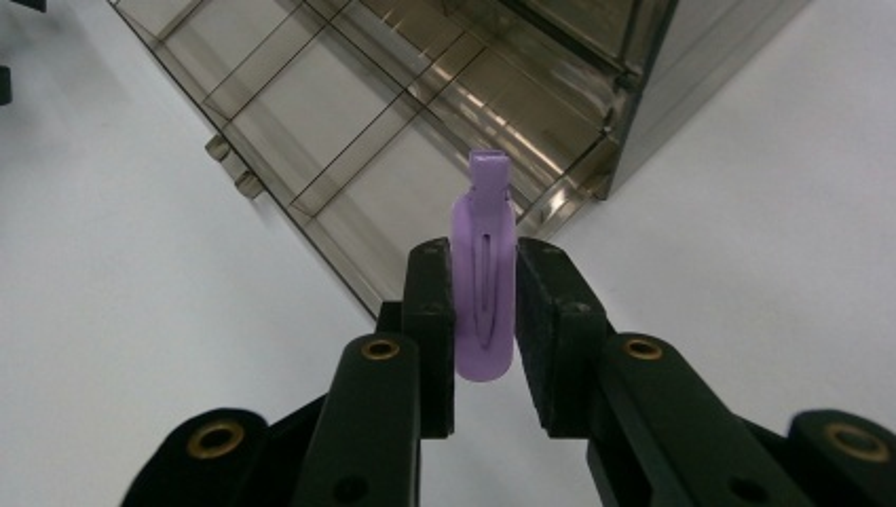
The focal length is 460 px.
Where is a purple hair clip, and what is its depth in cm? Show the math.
Location: (482, 286)
Edge pixels: (483, 151), (483, 381)
Span in pixels = 381 − 151 = 230 px
Real span ≈ 4.7 cm
Distance from the camera = focal length × real span / span in pixels = 460 × 4.7 / 230 = 9.4 cm
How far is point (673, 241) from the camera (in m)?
0.163
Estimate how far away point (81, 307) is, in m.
0.211
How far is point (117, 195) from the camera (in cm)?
22.4
